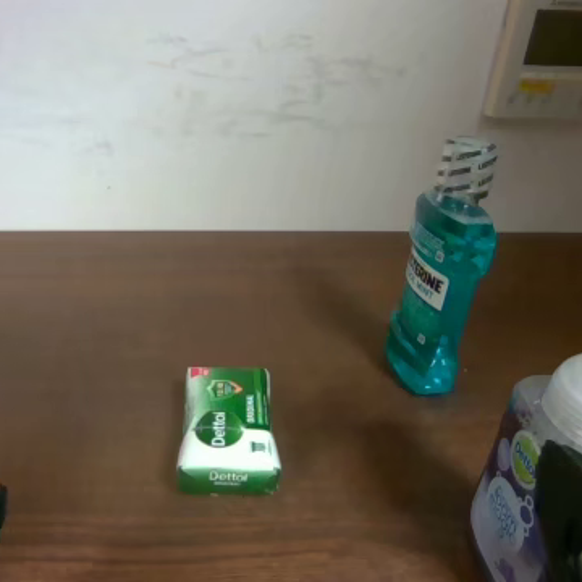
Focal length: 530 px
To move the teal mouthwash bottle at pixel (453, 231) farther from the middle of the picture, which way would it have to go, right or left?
right
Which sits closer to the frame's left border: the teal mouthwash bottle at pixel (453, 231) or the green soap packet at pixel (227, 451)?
the green soap packet
